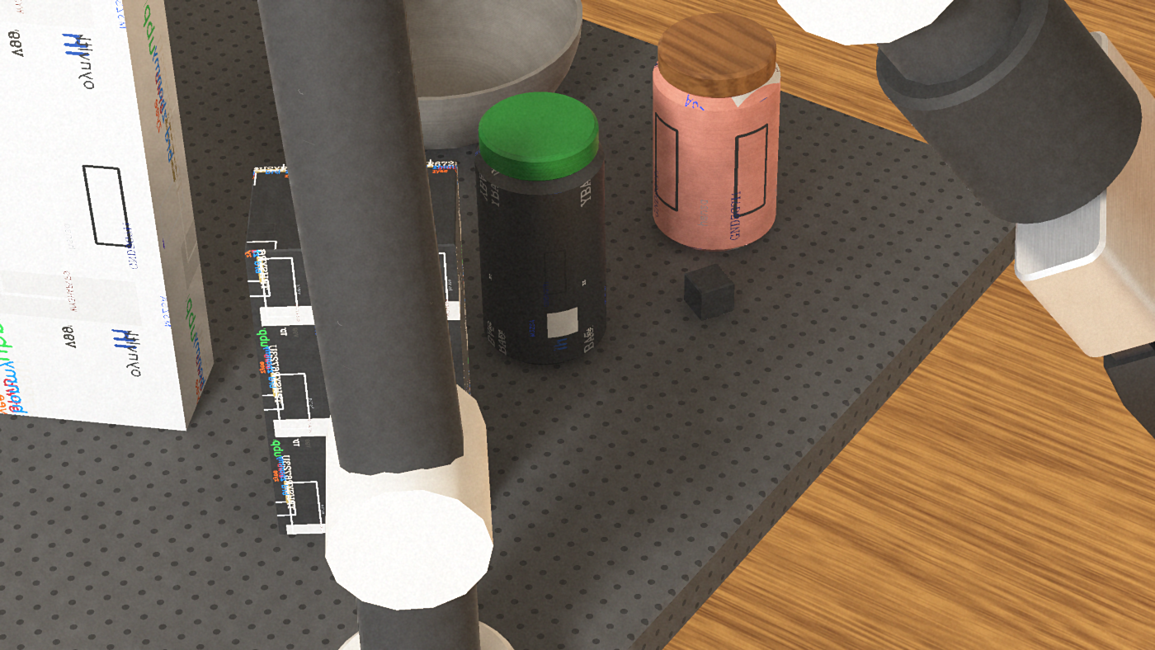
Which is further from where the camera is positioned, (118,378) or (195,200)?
(195,200)

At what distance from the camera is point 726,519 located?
4.302 feet

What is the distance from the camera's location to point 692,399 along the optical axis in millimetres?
1380

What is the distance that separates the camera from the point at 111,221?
1287 mm

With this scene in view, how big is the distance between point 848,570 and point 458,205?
4.611 ft

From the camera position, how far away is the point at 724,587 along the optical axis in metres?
2.570

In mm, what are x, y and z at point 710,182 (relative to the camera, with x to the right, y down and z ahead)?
(72, -77, 1438)

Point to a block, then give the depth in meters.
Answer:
[709,292], 1.418 meters

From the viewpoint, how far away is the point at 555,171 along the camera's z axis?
1321mm

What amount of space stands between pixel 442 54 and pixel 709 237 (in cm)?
24.8

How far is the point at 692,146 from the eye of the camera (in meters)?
1.426

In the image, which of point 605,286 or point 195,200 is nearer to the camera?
point 605,286

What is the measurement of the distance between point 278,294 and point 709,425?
0.859 ft

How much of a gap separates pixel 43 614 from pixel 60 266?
0.562ft

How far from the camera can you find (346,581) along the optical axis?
109.5 cm

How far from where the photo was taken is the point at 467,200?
1517 millimetres

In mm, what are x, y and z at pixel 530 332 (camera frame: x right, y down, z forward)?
(-24, 4, 1383)
